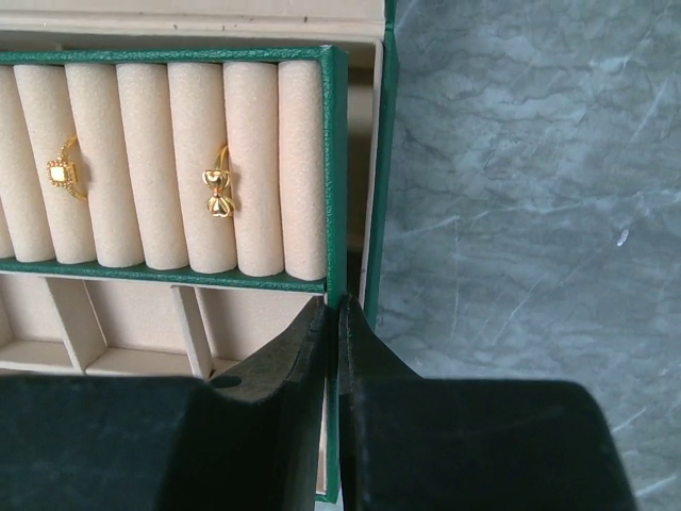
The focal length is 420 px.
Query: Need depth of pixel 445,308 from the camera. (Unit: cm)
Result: 23.3 cm
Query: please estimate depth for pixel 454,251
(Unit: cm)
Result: 22.5 cm
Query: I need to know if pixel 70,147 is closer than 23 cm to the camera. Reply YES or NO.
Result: YES
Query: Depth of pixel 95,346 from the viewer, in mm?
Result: 167 mm
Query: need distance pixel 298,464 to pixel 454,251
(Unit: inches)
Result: 6.8 in
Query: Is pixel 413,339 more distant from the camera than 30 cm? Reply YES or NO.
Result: NO
